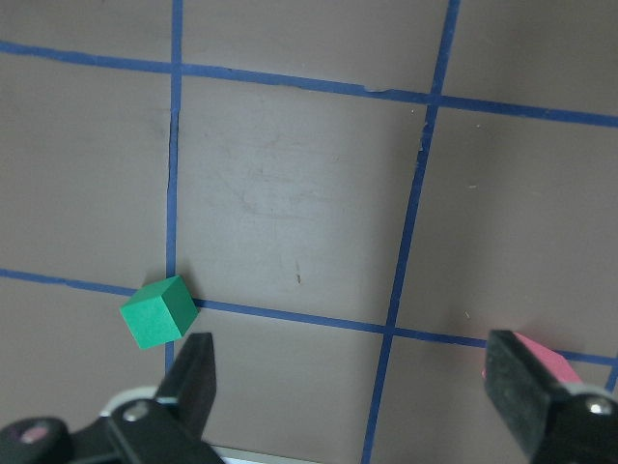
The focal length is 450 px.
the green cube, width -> approx. 0.066 metres
